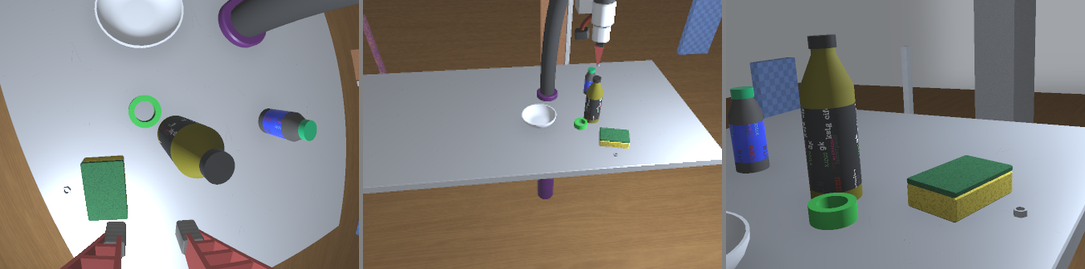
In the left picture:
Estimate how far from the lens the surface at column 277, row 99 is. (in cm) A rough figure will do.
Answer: 41 centimeters
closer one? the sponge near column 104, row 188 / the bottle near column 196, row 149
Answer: The bottle
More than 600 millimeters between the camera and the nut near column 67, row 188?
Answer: No
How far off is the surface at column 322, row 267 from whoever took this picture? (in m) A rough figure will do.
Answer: 1.64 meters
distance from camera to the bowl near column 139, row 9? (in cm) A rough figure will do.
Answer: 32 centimeters
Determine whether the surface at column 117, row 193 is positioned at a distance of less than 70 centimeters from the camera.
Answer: Yes
